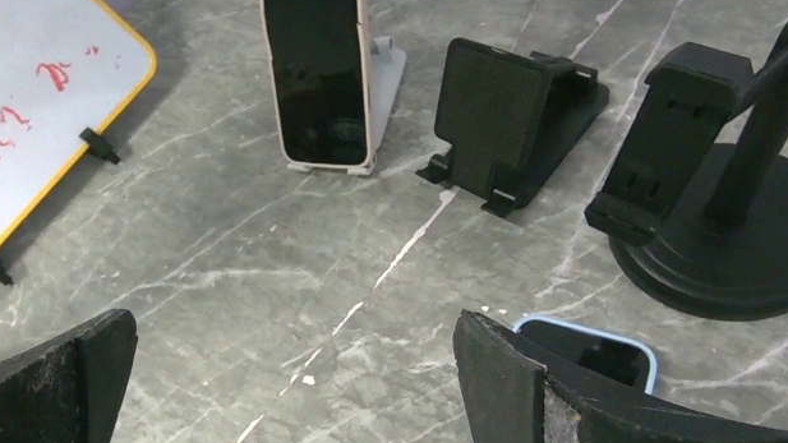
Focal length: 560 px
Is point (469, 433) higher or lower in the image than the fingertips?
Lower
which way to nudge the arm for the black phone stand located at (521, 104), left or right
Right
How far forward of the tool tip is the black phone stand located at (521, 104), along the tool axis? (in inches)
7.6 in
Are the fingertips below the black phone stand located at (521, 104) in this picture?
Yes
